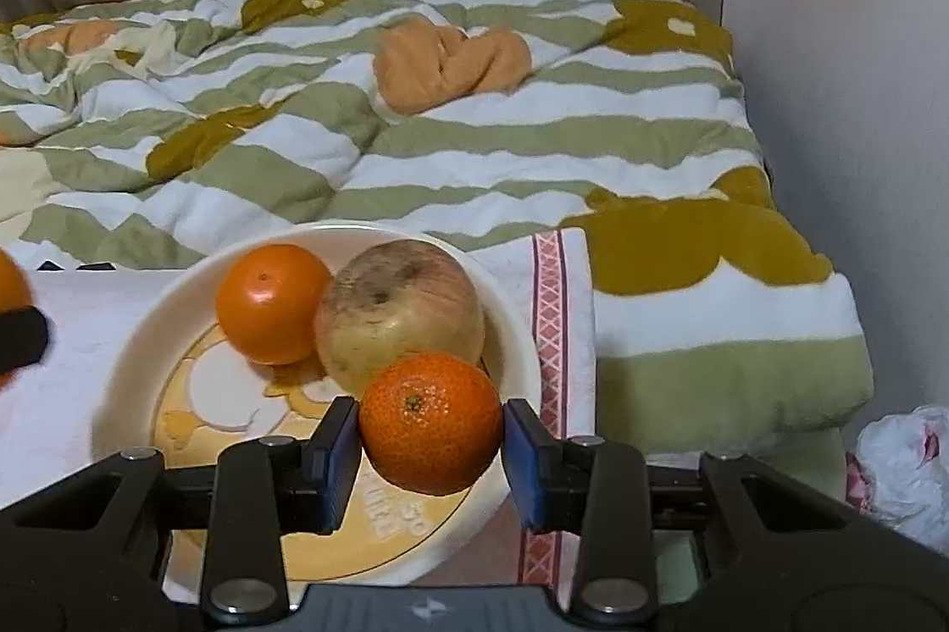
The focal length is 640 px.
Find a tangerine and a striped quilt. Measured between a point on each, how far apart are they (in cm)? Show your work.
Tangerine: at (434, 408), depth ≈ 12.9 cm
Striped quilt: at (152, 133), depth ≈ 80.5 cm
Difference in the image plane ≈ 43.3 cm
Depth difference = 80.5 − 12.9 = 67.6 cm
Total distance = √(difference in the image plane² + depth difference²) = √(43.3² + 67.6²) = 80.3 cm
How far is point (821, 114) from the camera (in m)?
0.75
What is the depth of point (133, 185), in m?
0.75
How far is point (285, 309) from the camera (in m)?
0.28
